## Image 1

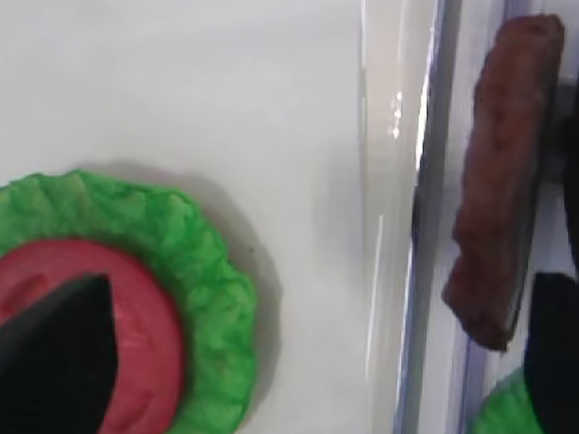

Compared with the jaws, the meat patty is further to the right in the image.
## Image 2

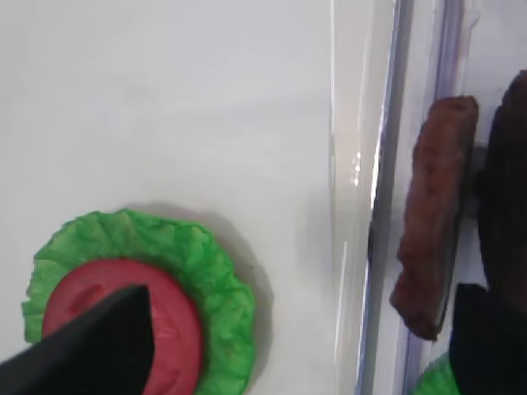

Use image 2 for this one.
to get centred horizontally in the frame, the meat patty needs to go left.
